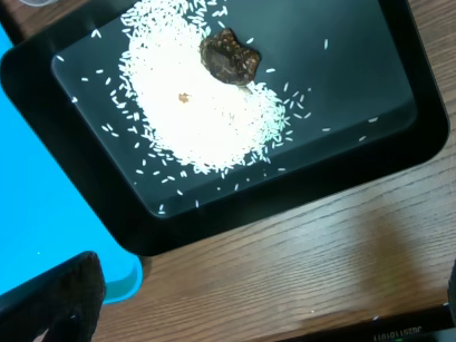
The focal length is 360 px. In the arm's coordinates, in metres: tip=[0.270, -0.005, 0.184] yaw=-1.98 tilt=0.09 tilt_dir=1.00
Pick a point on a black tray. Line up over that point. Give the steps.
Black tray: pixel (372, 70)
Spot straight below the gripper: (300, 84)
Error right in the image ~ 0.052 m
Error up in the image ~ 0.013 m
Image right, in the arm's axes = (cos(yaw), sin(yaw)) = (cos(-1.98), sin(-1.98)) = (-0.398, -0.917)
Image up, in the arm's axes = (-sin(yaw), cos(yaw)) = (0.917, -0.398)
Move = error right * image right + error up * image up = 0.052 * (-0.398, -0.917) + 0.013 * (0.917, -0.398) = (-0.009, -0.053) m
Goal = tip + move = (0.270, -0.005) + (-0.009, -0.053) = (0.261, -0.058) m
Length of the move = sqrt((-0.009)**2 + (-0.053)**2) = 0.054 m
Lined up before the move (within 0.02 m)? 0.054 >= 0.02, so no
